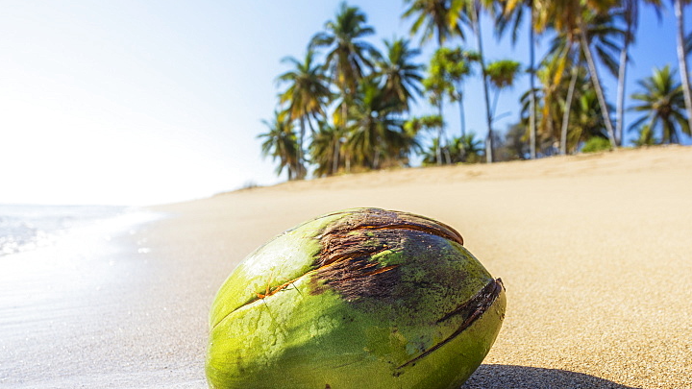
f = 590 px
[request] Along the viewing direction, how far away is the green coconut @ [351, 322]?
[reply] 42.7cm
